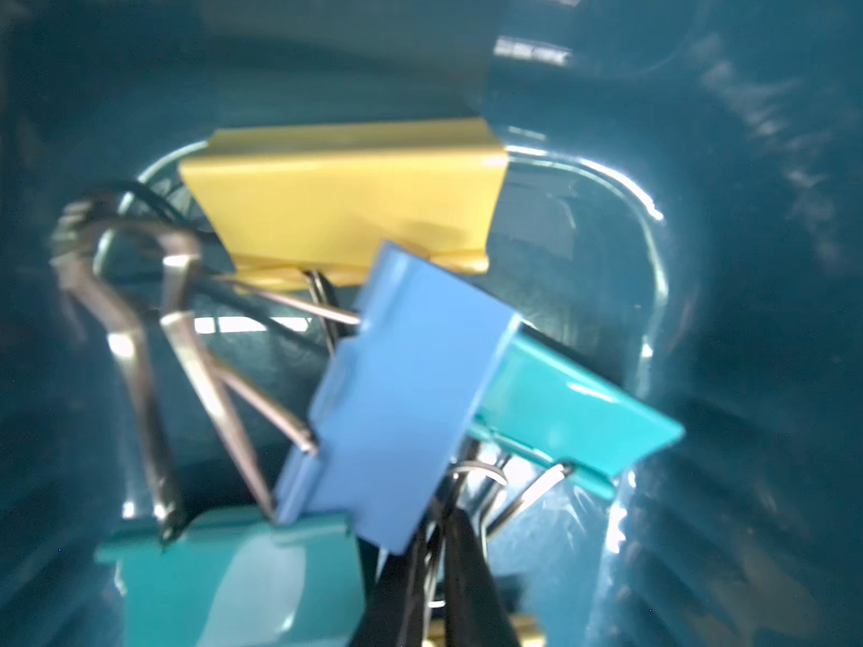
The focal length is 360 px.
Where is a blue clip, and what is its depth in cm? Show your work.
Position in the image: (409, 373)
Opposite edges: (342, 511), (455, 276)
Apparent size = √((455 - 342)² + (511 - 276)²) = 261 px
True size ≈ 5.3 cm
Depth = focal length · true size / apparent size = 360 · 5.3 / 261 = 7.3 cm
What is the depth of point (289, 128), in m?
0.068
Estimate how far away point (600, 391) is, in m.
0.086
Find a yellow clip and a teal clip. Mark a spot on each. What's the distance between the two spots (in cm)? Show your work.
Yellow clip: pixel (305, 194), depth ≈ 6.8 cm
Teal clip: pixel (553, 412), depth ≈ 8.9 cm
Gap in the image plane ≈ 6.9 cm
Depth gap = 8.9 - 6.8 = 2.1 cm
Distance = √(gap in the image plane² + depth gap²) = √(6.9² + 2.1²) = 7.2 cm
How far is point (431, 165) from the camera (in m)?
0.066
